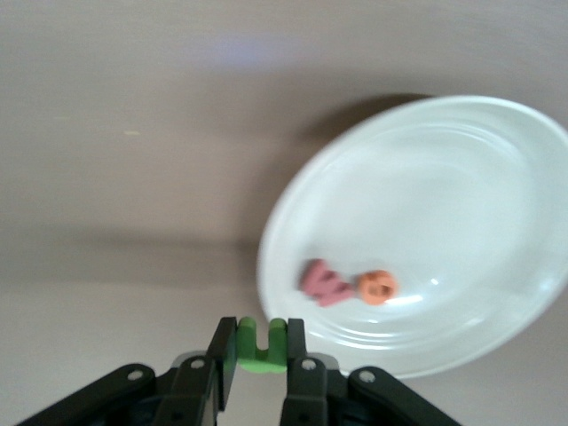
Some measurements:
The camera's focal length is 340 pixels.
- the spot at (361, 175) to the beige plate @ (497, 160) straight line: 3.1 inches
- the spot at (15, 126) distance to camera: 6.7 inches
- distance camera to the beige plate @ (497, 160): 7.7 inches
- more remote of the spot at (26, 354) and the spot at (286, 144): the spot at (26, 354)
